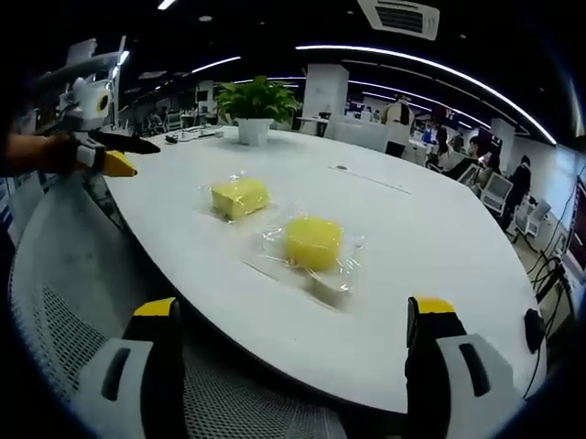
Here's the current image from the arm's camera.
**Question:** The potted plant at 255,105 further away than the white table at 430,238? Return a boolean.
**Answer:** True

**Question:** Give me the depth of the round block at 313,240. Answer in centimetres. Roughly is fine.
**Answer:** 24 centimetres from the camera.

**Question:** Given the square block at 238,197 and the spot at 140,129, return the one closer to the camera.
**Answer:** Should be the square block at 238,197.

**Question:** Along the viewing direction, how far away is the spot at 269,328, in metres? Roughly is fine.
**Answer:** Approximately 0.17 metres.

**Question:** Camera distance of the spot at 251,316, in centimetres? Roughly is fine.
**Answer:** Approximately 18 centimetres.

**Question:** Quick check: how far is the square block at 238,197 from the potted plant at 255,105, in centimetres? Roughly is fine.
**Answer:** roughly 58 centimetres

